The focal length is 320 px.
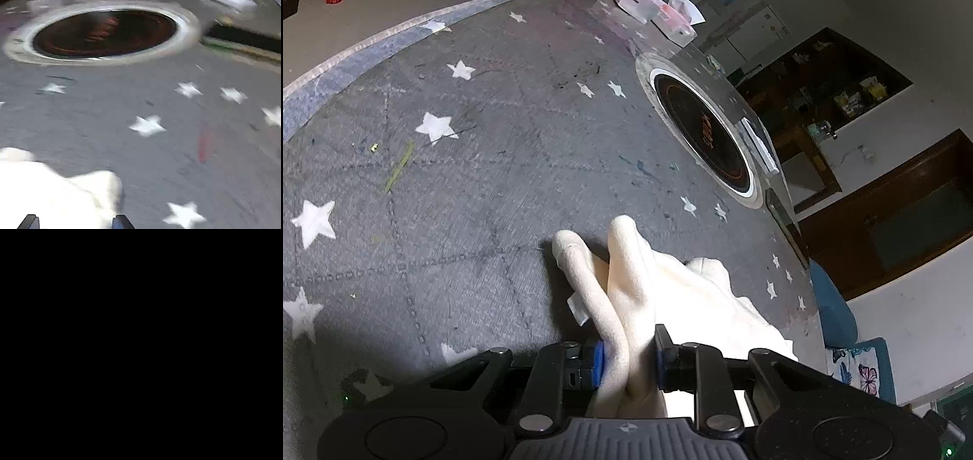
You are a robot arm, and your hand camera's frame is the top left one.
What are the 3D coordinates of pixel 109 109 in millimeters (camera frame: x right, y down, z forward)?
(-29, -5, 293)

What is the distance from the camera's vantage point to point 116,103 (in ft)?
0.990

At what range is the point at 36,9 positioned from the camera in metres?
0.629

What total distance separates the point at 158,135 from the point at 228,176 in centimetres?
7.0

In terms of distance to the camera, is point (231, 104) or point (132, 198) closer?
point (132, 198)

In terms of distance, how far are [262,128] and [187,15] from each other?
325 millimetres

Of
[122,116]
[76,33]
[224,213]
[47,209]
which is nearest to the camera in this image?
[47,209]

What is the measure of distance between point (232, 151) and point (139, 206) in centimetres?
9.0

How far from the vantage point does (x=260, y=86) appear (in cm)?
32.5

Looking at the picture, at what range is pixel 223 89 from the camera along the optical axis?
31.9 centimetres

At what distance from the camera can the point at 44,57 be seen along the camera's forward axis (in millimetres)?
418

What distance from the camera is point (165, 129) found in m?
0.265

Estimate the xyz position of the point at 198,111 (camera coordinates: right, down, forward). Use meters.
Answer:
(0.054, -0.003, 0.287)

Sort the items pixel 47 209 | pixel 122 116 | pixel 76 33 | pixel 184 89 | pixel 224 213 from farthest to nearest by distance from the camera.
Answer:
1. pixel 76 33
2. pixel 184 89
3. pixel 122 116
4. pixel 224 213
5. pixel 47 209

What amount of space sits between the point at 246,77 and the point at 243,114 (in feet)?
0.249

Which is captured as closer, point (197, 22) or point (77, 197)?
point (77, 197)

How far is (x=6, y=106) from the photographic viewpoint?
0.303 m

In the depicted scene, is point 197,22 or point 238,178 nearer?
point 238,178

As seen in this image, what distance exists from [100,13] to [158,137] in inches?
15.22

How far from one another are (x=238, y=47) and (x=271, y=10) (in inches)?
10.41

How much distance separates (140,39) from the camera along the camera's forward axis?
17.55 inches

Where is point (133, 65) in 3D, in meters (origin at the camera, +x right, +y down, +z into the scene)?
(-0.007, -0.058, 0.371)

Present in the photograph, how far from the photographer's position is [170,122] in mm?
274
